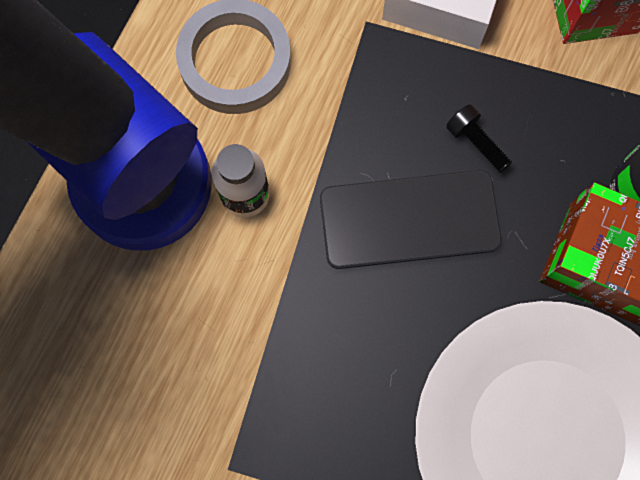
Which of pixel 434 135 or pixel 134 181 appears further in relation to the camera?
pixel 434 135

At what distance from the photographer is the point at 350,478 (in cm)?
74.0

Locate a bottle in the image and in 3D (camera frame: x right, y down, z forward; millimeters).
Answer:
(241, 180), at (-63, -48, 707)

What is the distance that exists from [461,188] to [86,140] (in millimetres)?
356

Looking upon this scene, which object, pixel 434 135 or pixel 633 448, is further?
pixel 434 135

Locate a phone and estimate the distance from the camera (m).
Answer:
[409,219], 0.781 m

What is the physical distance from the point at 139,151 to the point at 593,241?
36.8cm

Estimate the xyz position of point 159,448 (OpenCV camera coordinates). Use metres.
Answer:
(-0.136, 0.177, 0.746)

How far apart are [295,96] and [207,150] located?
0.096m

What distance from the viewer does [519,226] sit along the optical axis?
788mm

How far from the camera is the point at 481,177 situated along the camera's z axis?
79.0 cm

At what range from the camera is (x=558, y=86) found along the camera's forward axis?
818mm

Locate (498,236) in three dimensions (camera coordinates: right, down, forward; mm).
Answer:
(158, -3, 777)

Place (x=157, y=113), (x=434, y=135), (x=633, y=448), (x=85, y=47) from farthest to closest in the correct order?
(x=434, y=135) > (x=633, y=448) > (x=157, y=113) > (x=85, y=47)

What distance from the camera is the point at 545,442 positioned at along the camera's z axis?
74.2 centimetres

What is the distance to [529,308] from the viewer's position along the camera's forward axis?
2.458 feet

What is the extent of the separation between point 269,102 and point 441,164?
169 mm

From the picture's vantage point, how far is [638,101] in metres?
0.814

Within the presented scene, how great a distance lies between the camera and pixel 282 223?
790 millimetres
